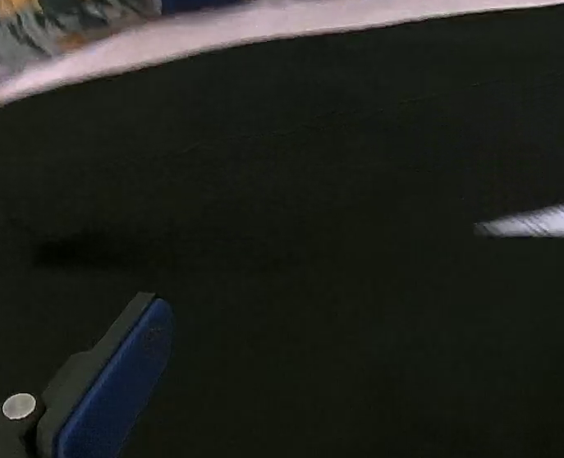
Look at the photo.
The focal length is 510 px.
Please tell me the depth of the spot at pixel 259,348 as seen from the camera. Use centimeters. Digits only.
21.9

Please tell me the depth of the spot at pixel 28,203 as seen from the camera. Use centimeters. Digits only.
32.8

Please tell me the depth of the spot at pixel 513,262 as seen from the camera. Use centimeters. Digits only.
20.6

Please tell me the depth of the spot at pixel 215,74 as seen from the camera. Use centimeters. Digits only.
35.9

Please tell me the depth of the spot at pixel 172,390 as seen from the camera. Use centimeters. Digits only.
21.8

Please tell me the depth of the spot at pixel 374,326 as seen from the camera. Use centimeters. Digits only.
20.9

